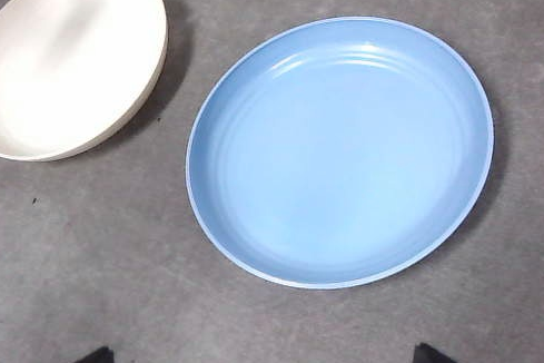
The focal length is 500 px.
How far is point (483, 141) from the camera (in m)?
0.30
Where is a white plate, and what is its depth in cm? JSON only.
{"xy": [66, 64], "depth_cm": 44.8}
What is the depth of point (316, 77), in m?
0.37
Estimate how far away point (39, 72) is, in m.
0.45
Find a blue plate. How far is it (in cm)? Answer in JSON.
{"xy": [339, 147], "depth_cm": 35.0}
